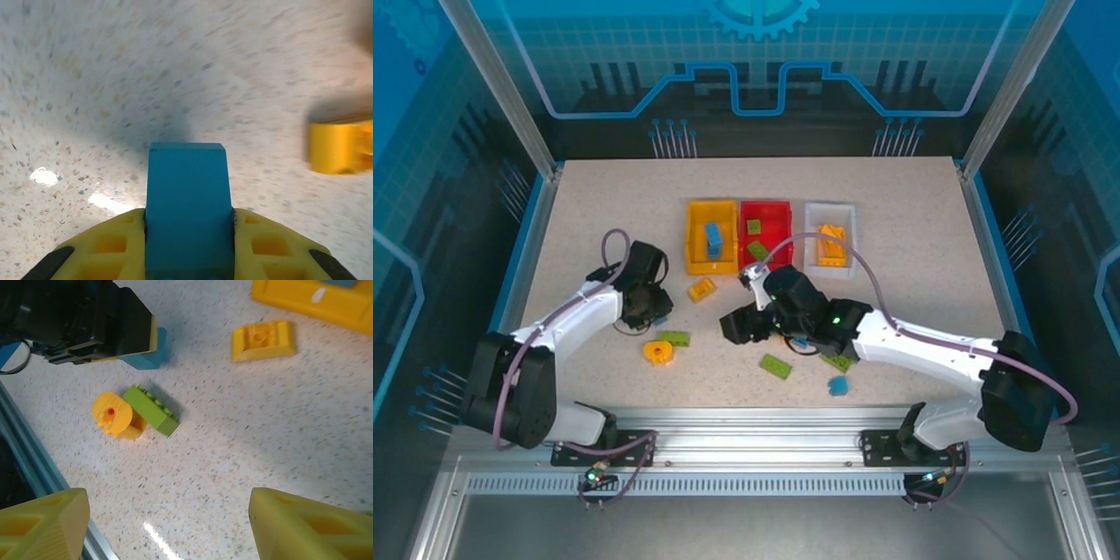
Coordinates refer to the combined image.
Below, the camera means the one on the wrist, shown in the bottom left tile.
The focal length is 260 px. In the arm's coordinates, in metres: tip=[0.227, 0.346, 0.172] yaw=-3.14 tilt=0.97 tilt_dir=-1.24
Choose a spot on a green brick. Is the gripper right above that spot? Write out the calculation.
Green brick: pixel (154, 409)
Going straight down, the gripper lands at: (245, 513)
Gap right in the image ≈ -0.075 m
Gap up in the image ≈ 0.101 m
Image right, in the arm's axes = (cos(yaw), sin(yaw)) = (cos(-3.14), sin(-3.14)) = (-1.000, -0.002)
Image up, in the arm's axes = (-sin(yaw), cos(yaw)) = (0.002, -1.000)
Move = gap right · image right + gap up · image up = -0.075 · (-1.000, -0.002) + 0.101 · (0.002, -1.000) = (0.075, -0.101) m
New position = tip + move = (0.227, 0.346) + (0.075, -0.101) = (0.302, 0.245) m
Distance to move = √(0.075² + (-0.101)²) = 0.126 m
Lined up (within 0.02 m)? 0.126 ≥ 0.02, so no
